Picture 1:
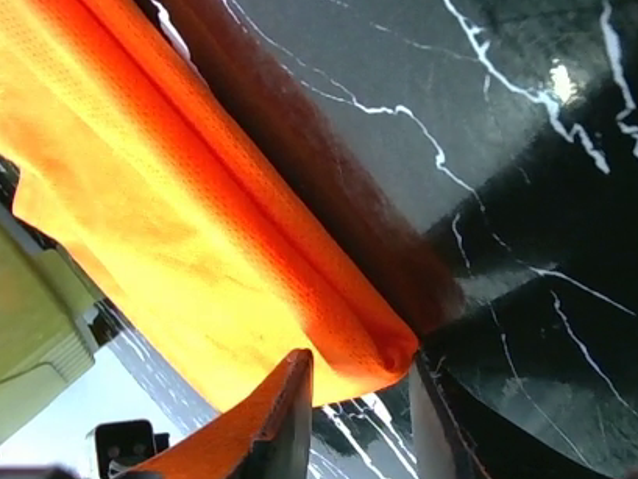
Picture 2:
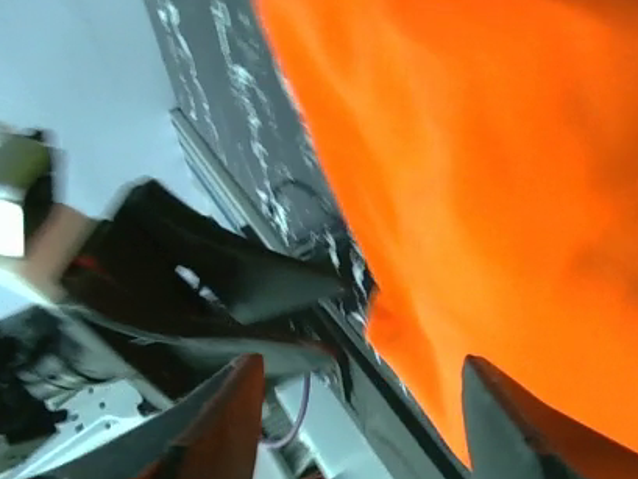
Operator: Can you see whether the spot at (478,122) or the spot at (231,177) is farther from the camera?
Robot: The spot at (231,177) is farther.
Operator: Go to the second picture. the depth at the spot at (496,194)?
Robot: Close to 156 mm.
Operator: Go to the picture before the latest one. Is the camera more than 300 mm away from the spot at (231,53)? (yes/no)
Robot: No.
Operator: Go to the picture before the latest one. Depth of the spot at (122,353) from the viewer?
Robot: Estimated at 710 mm.
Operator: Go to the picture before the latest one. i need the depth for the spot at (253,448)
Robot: Maybe 86 mm.
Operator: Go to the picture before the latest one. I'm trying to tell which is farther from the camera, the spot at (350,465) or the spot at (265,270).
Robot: The spot at (350,465), it's more distant.
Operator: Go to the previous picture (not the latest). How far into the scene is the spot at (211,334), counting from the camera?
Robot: About 217 mm from the camera.
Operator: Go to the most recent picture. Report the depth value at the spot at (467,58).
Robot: The depth is 145 mm.
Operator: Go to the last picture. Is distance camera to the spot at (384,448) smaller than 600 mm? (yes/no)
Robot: Yes.
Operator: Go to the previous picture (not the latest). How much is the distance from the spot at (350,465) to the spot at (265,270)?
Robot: Just about 156 mm.
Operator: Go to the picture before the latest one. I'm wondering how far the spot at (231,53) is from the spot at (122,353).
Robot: Best guess: 638 mm.
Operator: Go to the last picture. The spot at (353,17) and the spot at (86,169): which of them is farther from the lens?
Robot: The spot at (86,169) is the farther one.
